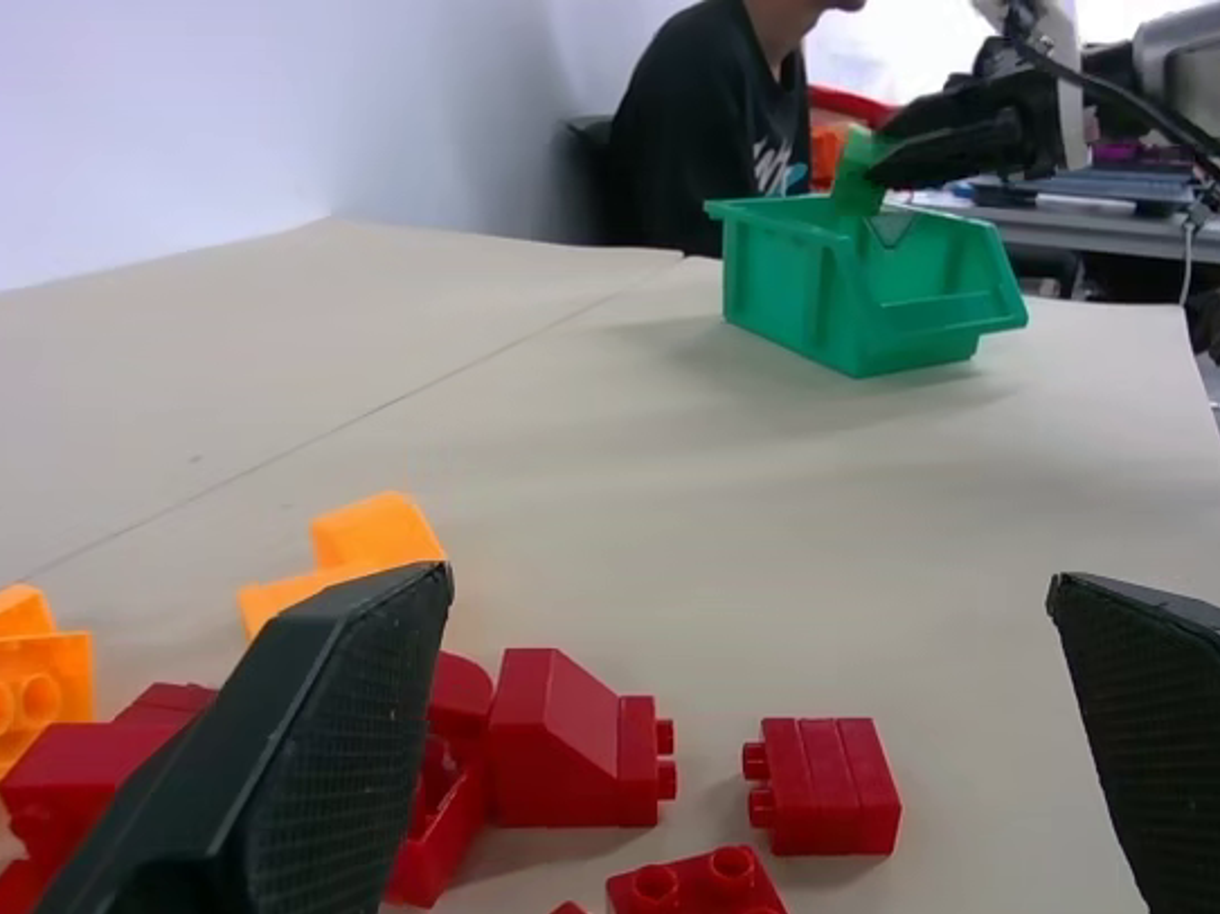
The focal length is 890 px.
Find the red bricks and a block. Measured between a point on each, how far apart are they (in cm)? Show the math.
Red bricks: at (827, 784), depth: about 19.8 cm
Block: at (860, 169), depth: about 51.6 cm
Gap in the image plane: about 28.2 cm
Depth gap = 51.6 - 19.8 = 31.8 cm
Distance = sqrt(gap in the image plane^2 + depth gap^2) = sqrt(28.2^2 + 31.8^2) = 42.5 cm
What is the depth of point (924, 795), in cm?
22.0
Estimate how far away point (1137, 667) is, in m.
0.084
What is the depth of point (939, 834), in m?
0.210
